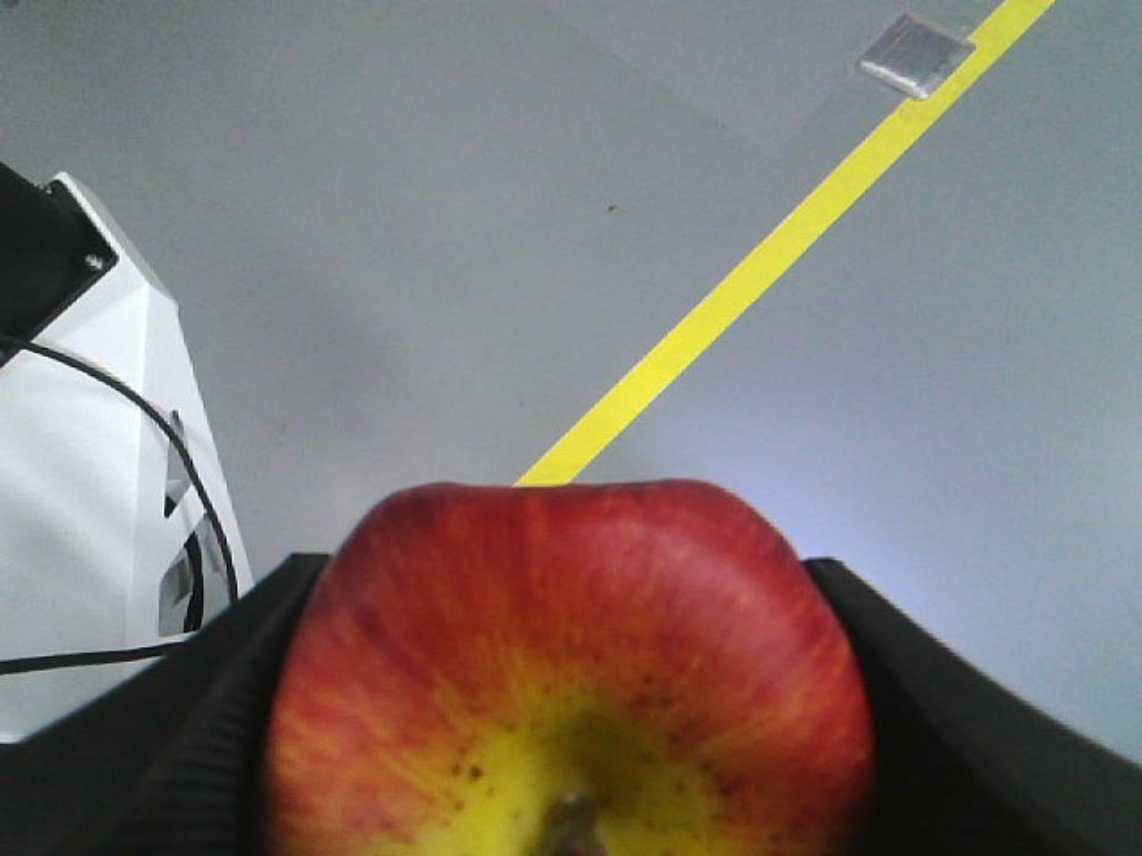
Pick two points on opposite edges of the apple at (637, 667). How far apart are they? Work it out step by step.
Physical span ~ 6.1 cm
Opposite edges: (284, 667), (857, 667)
Span in pixels = 857 - 284 = 573 px
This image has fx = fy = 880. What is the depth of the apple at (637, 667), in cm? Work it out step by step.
Distance = focal length * physical span / span in pixels = 880 * 6.1 / 573 = 9.4 cm
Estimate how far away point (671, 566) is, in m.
0.094
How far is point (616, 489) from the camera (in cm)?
10.1
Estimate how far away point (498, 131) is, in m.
1.430
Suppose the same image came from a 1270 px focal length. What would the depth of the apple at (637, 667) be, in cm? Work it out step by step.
Distance = focal length * physical span / span in pixels = 1270 * 6.1 / 573 = 13.5 cm
